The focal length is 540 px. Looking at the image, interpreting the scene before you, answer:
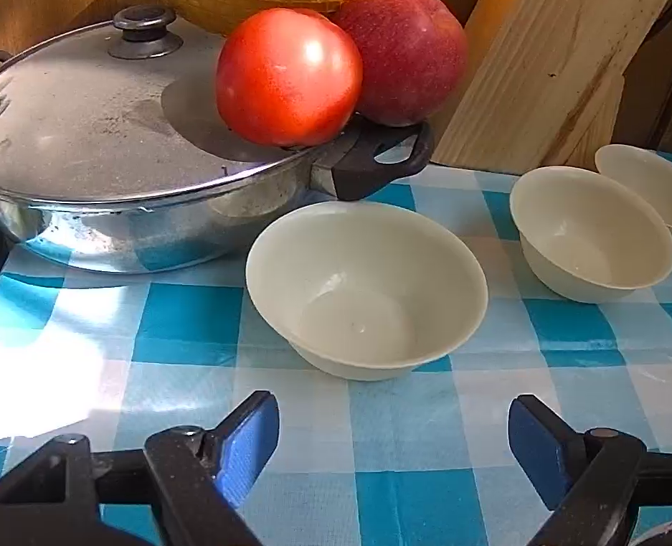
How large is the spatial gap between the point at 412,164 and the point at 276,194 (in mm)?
73

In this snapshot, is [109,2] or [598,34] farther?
[109,2]

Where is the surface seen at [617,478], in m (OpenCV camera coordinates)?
(0.045, 0.034, 0.074)

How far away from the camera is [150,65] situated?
0.274 m

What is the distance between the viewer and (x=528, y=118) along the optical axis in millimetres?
382

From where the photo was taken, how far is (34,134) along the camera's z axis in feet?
0.767

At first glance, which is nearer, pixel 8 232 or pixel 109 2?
pixel 8 232

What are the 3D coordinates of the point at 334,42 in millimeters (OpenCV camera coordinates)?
(-2, -101, 219)

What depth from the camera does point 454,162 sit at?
1.350ft

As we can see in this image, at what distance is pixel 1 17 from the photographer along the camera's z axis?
0.389m

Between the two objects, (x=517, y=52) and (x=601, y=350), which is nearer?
(x=601, y=350)

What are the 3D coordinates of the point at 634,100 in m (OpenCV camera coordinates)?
(0.290, -0.173, 0.450)

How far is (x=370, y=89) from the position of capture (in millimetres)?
265

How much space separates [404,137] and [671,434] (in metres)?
0.230

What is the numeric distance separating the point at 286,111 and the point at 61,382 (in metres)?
0.171

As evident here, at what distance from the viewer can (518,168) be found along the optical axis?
0.415 meters

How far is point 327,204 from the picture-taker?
29.0 centimetres

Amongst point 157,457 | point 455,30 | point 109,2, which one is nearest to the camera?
point 157,457

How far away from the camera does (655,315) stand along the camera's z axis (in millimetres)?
313

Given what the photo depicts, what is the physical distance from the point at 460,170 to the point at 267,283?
0.731ft

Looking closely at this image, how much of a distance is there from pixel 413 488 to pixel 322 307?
0.346ft

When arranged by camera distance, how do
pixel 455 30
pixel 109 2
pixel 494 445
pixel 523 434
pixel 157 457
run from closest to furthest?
pixel 157 457, pixel 523 434, pixel 494 445, pixel 455 30, pixel 109 2

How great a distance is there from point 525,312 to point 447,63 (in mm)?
152
